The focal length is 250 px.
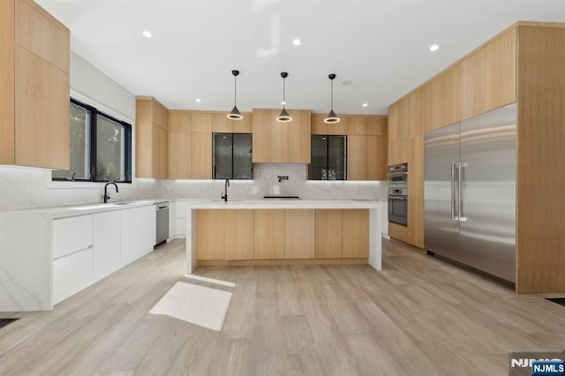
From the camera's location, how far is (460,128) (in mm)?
3525

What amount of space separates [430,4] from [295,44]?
4.85ft

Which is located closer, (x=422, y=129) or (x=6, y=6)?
(x=6, y=6)

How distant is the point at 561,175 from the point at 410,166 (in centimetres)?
218

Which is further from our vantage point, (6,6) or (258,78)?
(258,78)

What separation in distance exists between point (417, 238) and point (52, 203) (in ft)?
18.3

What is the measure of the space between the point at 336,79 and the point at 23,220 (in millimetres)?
4409

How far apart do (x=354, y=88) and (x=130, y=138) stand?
4.53 m

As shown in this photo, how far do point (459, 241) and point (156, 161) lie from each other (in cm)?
572

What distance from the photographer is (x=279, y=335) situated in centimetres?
195

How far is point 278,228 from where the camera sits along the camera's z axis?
12.2 ft

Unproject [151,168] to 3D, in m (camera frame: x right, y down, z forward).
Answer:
(-2.71, -0.41, 5.11)

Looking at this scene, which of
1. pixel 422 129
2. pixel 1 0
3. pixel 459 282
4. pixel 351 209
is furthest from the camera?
pixel 422 129

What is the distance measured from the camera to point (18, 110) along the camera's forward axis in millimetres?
2365

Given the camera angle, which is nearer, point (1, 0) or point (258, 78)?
point (1, 0)

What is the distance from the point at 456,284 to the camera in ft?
9.82

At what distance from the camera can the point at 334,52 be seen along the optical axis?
3354mm

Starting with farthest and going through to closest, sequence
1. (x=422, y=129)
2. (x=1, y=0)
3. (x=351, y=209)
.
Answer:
(x=422, y=129)
(x=351, y=209)
(x=1, y=0)

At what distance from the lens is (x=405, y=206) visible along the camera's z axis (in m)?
4.95

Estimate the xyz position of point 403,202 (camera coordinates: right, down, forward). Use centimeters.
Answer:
(246, 30, 504)

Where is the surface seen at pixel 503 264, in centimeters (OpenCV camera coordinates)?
(257, 89, 287)

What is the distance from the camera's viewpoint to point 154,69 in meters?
3.84

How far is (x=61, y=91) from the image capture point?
2.85 m
